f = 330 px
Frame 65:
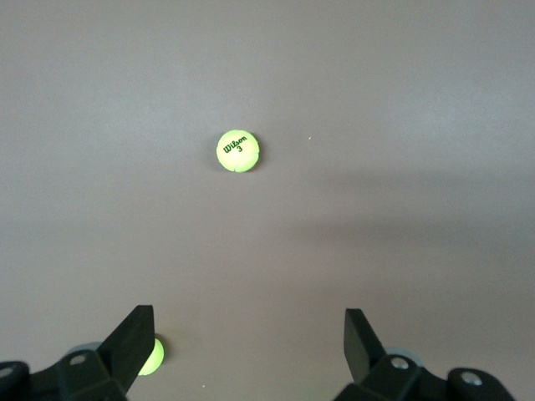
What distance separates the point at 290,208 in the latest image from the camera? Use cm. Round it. 58
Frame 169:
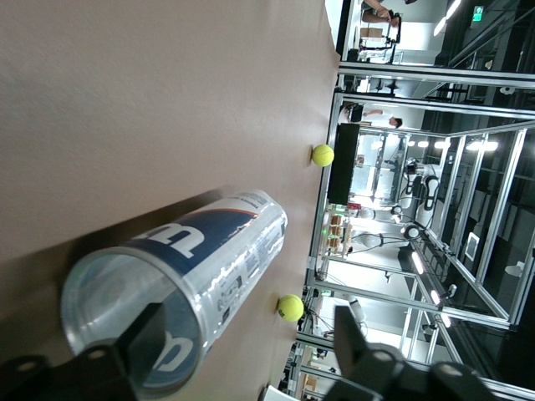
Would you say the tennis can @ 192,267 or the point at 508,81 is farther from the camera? point at 508,81
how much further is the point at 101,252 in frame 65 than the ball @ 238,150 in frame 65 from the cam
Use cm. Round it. 10
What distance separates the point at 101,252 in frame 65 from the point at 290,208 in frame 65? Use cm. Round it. 36
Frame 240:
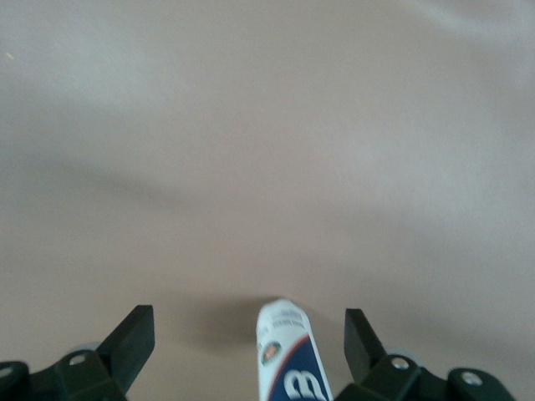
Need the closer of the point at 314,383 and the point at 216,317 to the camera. point at 314,383
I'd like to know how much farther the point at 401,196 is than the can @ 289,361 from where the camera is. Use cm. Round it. 12
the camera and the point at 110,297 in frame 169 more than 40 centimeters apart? no
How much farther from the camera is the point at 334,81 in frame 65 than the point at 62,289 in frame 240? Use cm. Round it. 10
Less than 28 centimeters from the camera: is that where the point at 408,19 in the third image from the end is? no
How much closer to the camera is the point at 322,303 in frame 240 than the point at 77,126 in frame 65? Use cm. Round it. 9
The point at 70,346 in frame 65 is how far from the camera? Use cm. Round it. 63
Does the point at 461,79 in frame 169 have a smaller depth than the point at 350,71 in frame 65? no
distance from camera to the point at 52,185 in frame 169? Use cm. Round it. 14
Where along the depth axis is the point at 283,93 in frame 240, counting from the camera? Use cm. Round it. 41
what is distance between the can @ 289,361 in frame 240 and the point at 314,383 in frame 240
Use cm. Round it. 4
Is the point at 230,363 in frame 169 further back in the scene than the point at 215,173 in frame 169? yes
